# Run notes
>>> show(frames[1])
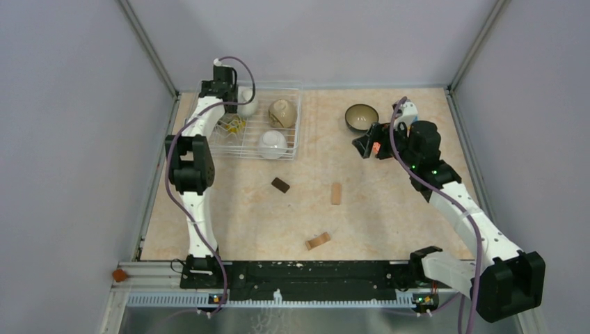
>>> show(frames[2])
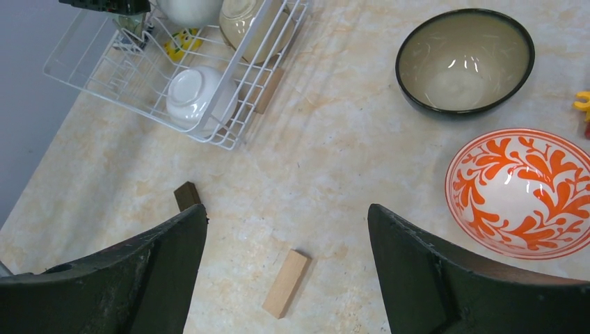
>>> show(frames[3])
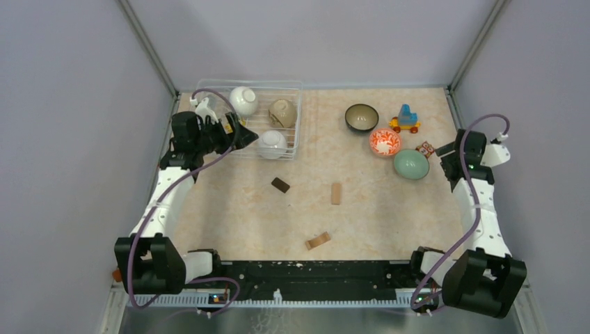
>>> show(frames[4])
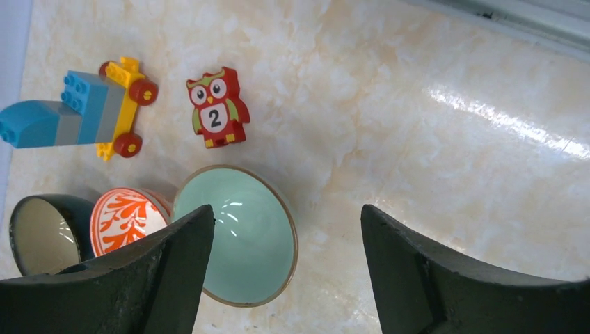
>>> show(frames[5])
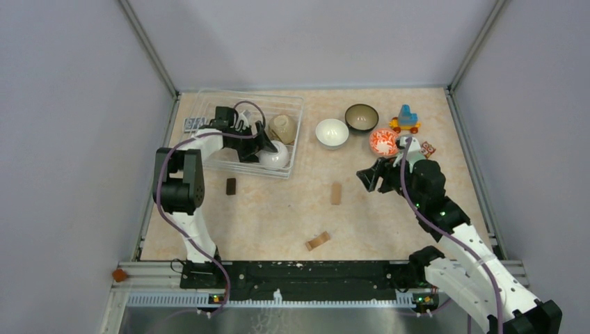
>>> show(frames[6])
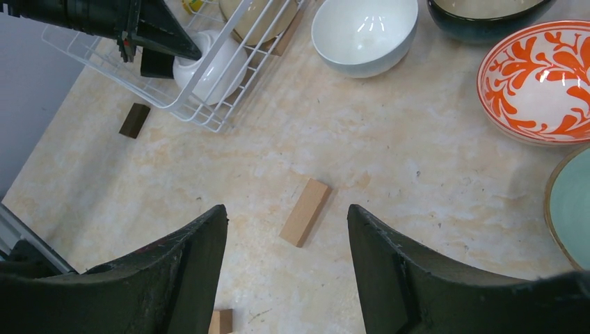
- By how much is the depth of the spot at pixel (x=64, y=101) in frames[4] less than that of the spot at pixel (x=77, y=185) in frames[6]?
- 0.248 meters
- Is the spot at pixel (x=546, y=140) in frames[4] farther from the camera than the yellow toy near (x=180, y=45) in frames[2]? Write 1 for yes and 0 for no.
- 0
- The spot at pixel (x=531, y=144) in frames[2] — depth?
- Around 0.270 meters
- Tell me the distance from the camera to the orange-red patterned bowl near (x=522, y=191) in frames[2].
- Around 0.290 meters
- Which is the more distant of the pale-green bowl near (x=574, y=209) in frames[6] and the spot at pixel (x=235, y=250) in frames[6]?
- The spot at pixel (x=235, y=250) in frames[6]
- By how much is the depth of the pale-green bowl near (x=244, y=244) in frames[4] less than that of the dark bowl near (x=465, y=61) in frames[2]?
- 0.054 meters
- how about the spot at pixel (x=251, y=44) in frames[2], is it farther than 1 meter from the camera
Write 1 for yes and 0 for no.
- 0
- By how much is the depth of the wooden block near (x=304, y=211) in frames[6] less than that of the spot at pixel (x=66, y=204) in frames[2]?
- 0.228 meters
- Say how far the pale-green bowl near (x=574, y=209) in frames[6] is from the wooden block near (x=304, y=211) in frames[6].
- Around 0.232 meters
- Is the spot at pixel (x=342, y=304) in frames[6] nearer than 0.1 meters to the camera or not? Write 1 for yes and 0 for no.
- 0
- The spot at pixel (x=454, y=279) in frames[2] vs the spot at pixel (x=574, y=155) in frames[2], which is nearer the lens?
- The spot at pixel (x=454, y=279) in frames[2]
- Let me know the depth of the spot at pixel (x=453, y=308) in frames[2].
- Around 0.072 meters
